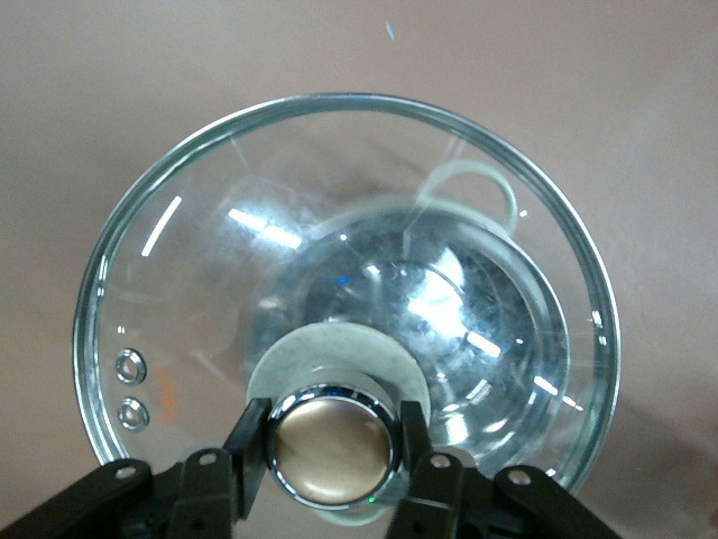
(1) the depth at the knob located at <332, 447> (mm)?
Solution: 133 mm
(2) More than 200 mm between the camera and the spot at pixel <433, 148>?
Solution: yep
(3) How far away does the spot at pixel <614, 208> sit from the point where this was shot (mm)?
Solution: 417 mm
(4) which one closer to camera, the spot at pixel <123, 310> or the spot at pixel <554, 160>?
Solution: the spot at pixel <123, 310>
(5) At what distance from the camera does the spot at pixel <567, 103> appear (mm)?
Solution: 399 mm
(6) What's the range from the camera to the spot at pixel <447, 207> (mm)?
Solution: 185 mm
